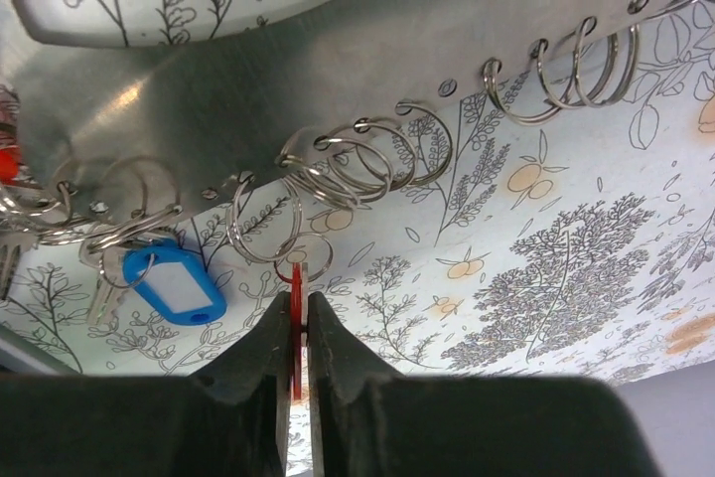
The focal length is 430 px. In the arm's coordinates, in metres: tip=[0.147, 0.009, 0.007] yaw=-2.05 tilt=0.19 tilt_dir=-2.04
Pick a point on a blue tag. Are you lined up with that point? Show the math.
Blue tag: pixel (176, 288)
Where the gripper would land: (296, 282)
Gap right in the image ≈ -0.039 m
Gap up in the image ≈ 0.012 m
Image right, in the arm's axes = (cos(yaw), sin(yaw)) = (cos(-2.05), sin(-2.05)) = (-0.461, -0.887)
Image up, in the arm's axes = (-sin(yaw), cos(yaw)) = (0.887, -0.461)
Move = gap right × image right + gap up × image up = -0.039 × (-0.461, -0.887) + 0.012 × (0.887, -0.461) = (0.029, 0.029) m
Goal = tip + move = (0.147, 0.009) + (0.029, 0.029) = (0.176, 0.038) m
Length of the move = √(0.029² + 0.029²) = 0.041 m
Lined up (within 0.02 m)? 0.041 ≥ 0.02, so no
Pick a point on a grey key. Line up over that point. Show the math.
Grey key: pixel (4, 238)
Where the gripper would land: (296, 282)
Gap right in the image ≈ -0.076 m
Gap up in the image ≈ 0.044 m
Image right, in the arm's axes = (cos(yaw), sin(yaw)) = (cos(-2.05), sin(-2.05)) = (-0.461, -0.887)
Image up, in the arm's axes = (-sin(yaw), cos(yaw)) = (0.887, -0.461)
Move = gap right × image right + gap up × image up = -0.076 × (-0.461, -0.887) + 0.044 × (0.887, -0.461) = (0.074, 0.047) m
Goal = tip + move = (0.147, 0.009) + (0.074, 0.047) = (0.221, 0.056) m
Length of the move = √(0.074² + 0.047²) = 0.088 m
Lined up already (within 0.02 m)? 0.088 ≥ 0.02, so no
